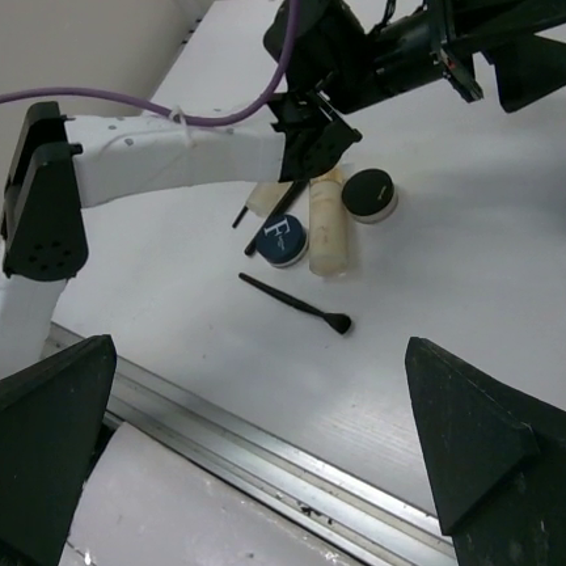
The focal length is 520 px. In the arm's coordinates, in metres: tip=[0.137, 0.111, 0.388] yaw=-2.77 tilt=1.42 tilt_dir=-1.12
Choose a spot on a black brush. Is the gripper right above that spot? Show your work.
Black brush: pixel (339, 321)
Going straight down, the gripper lands at: (470, 502)
Offset right in the picture ≈ -0.102 m
Offset up in the picture ≈ 0.187 m
Picture right, in the arm's axes = (cos(yaw), sin(yaw)) = (cos(-2.77), sin(-2.77)) = (-0.932, -0.363)
Picture up, in the arm's axes = (-sin(yaw), cos(yaw)) = (0.363, -0.932)
Move = offset right × picture right + offset up × picture up = -0.102 × (-0.932, -0.363) + 0.187 × (0.363, -0.932) = (0.163, -0.137) m
Target = tip + move = (0.137, 0.111) + (0.163, -0.137) = (0.300, -0.026) m
Distance to move = √(0.163² + (-0.137)²) = 0.213 m
Lined up (within 0.02 m)? 0.213 ≥ 0.02, so no
